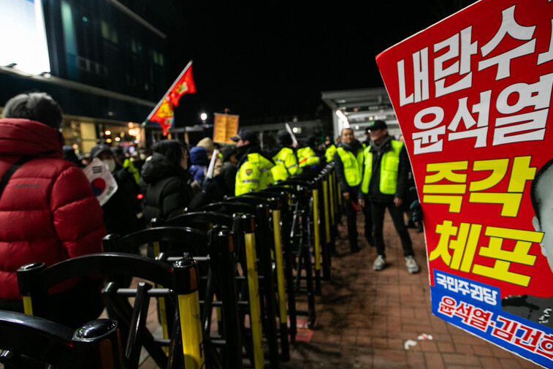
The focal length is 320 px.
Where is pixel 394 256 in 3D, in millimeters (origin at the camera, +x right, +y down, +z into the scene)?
(1922, 1160, 5248)

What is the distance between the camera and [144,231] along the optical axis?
6.20ft

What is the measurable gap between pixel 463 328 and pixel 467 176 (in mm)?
718

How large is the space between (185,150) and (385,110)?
12235mm

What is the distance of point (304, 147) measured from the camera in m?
8.43

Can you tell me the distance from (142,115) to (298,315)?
22526mm

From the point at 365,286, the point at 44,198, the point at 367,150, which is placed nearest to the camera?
the point at 44,198

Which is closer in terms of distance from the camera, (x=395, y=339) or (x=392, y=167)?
(x=395, y=339)

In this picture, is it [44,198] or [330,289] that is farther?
[330,289]

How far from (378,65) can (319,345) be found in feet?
8.72

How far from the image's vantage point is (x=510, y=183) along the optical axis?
50.6 inches

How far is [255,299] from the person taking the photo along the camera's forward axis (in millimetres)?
2301

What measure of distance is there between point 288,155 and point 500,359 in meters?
4.36

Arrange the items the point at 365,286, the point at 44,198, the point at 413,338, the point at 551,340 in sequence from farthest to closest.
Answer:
the point at 365,286
the point at 413,338
the point at 44,198
the point at 551,340

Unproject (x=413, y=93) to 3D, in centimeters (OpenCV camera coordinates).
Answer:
(67, -44, 152)

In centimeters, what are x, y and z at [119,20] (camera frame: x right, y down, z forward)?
(-1013, -1059, 2042)

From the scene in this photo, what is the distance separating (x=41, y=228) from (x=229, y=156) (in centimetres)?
445

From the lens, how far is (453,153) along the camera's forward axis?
1445 mm

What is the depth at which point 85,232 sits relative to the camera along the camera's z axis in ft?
7.10

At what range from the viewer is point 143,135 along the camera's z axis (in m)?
22.2

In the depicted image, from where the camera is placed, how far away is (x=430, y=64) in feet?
4.67

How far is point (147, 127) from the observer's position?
23.1 m

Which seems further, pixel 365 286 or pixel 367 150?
pixel 367 150
